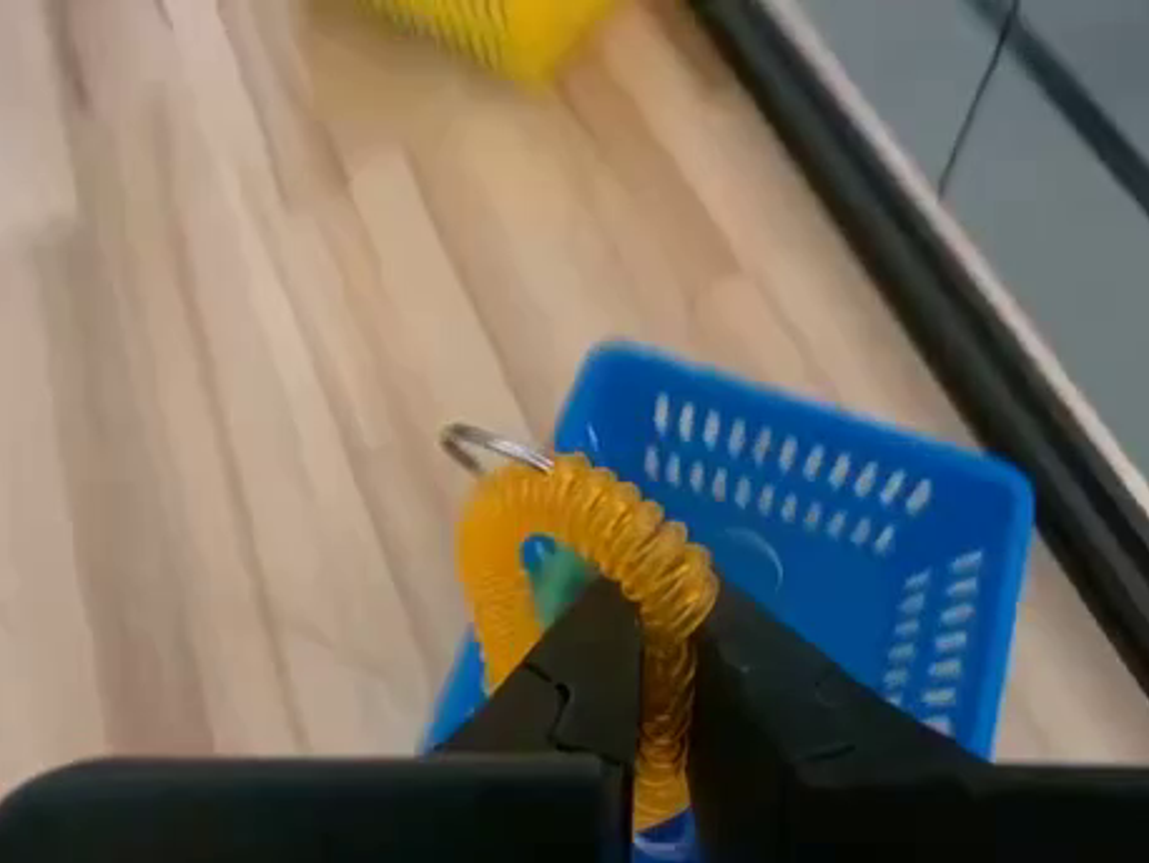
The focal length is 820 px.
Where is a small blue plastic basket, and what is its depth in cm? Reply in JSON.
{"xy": [859, 523], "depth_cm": 22.9}
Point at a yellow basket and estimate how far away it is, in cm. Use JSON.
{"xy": [520, 46], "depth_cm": 29.9}
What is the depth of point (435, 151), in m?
0.309
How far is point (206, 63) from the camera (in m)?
0.329
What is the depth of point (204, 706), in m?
0.231
